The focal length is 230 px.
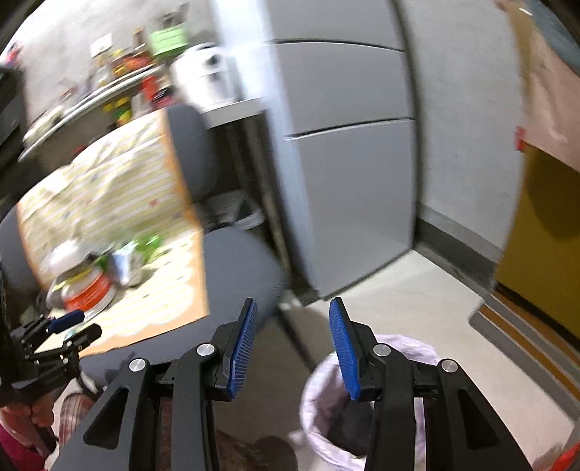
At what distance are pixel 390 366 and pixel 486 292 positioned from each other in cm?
99.3

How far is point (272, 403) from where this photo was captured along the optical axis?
22.04 inches

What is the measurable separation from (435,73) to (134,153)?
3.277ft

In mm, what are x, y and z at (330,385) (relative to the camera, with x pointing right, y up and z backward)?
(76, -279, -368)

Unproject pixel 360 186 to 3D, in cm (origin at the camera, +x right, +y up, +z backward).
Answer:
(22.4, 15.8, -71.9)

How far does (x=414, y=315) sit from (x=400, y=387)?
2.685 ft

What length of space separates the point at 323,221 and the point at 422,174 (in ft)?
1.775

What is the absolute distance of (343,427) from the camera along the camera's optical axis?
0.383 m

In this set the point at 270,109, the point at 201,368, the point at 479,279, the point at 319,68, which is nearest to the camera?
the point at 201,368

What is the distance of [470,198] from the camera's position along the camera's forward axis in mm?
685

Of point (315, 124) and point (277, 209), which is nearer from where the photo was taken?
point (315, 124)

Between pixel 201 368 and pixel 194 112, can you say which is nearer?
pixel 201 368

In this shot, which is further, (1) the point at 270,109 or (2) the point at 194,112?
(1) the point at 270,109

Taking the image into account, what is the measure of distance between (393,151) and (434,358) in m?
0.656

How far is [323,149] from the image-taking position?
0.613 m

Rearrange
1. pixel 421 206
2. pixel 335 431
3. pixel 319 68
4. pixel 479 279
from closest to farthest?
pixel 335 431 < pixel 319 68 < pixel 479 279 < pixel 421 206

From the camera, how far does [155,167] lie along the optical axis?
1.611ft

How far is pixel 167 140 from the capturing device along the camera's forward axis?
490 mm

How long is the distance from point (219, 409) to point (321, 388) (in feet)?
1.408

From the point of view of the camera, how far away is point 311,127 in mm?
573

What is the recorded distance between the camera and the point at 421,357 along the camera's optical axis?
1.152 feet

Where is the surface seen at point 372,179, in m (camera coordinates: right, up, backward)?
(0.273, 0.189, -0.729)

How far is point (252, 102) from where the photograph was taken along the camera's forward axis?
609 mm
